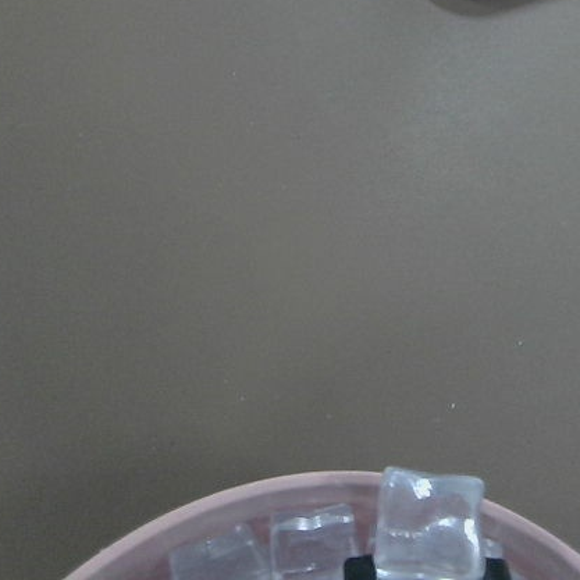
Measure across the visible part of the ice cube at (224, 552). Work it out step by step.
Physical size ≈ 2.4 cm
Endpoints: (171, 552), (264, 552)
Size in pixels = 264 - 171 = 93 px
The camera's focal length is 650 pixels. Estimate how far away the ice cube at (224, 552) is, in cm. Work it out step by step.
Distance from the camera = focal length × physical size / size in pixels = 650 × 2.4 / 93 = 16.8 cm
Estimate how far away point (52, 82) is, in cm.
32.3
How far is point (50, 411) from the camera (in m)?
0.260
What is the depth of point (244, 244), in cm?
29.7
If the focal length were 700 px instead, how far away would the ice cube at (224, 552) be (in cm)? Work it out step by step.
Distance from the camera = focal length × physical size / size in pixels = 700 × 2.4 / 93 = 18.1 cm
